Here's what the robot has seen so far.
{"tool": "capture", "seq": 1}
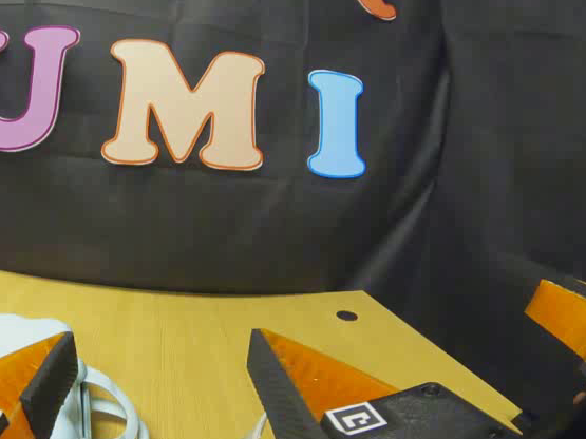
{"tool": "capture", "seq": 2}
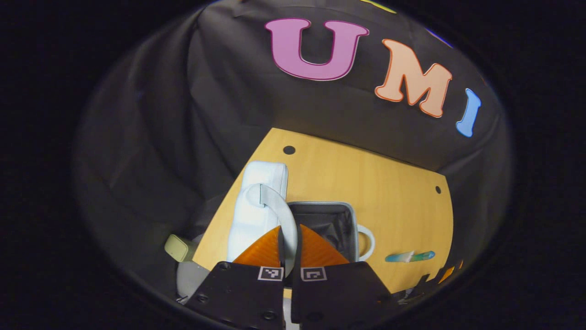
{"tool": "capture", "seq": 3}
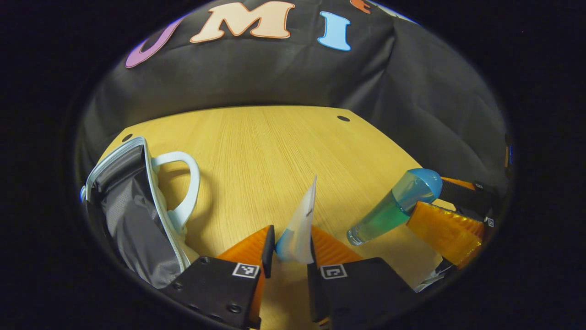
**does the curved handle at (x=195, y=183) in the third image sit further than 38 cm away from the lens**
no

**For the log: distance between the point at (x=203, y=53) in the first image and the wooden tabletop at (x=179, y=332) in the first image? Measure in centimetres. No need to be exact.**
61 cm

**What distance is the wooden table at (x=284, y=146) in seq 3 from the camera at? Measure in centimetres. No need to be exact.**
31 cm

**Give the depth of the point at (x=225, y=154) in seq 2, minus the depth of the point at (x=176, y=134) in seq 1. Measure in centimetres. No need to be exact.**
19 cm

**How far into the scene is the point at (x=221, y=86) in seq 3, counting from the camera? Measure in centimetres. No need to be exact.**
40 cm

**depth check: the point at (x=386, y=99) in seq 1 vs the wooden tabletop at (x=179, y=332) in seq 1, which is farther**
the point at (x=386, y=99) in seq 1

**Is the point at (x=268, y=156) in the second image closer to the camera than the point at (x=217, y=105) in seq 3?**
no

